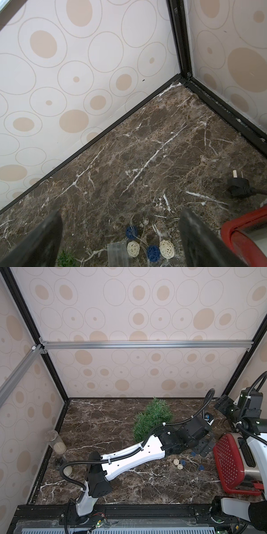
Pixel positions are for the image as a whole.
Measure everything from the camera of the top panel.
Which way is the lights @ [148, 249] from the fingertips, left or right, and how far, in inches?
2.5 in to the right.
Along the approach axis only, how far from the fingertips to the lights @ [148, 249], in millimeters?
Approx. 136 mm.
